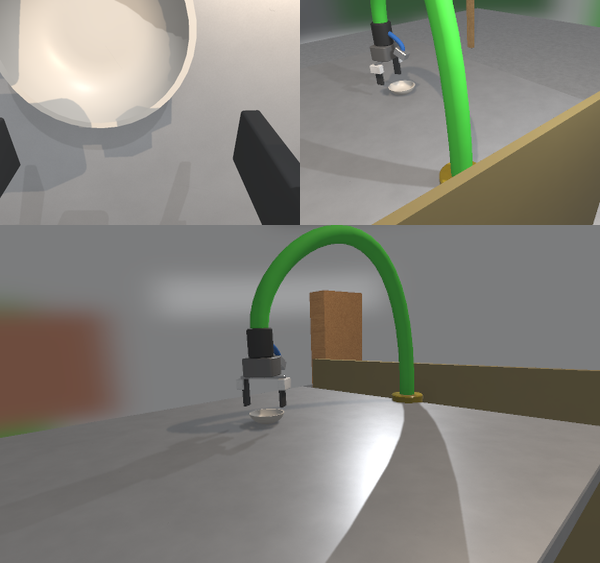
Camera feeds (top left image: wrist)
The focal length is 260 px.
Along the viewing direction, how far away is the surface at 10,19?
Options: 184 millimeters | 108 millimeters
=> 108 millimeters
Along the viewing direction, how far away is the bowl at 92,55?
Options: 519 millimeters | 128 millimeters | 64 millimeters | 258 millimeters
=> 128 millimeters
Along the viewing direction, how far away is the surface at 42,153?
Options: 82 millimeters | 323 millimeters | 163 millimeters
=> 163 millimeters
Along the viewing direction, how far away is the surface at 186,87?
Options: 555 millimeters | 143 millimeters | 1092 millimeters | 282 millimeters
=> 143 millimeters
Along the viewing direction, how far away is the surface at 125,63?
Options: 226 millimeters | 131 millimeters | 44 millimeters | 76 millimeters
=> 131 millimeters
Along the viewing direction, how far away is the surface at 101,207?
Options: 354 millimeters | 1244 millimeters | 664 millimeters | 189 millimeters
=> 189 millimeters
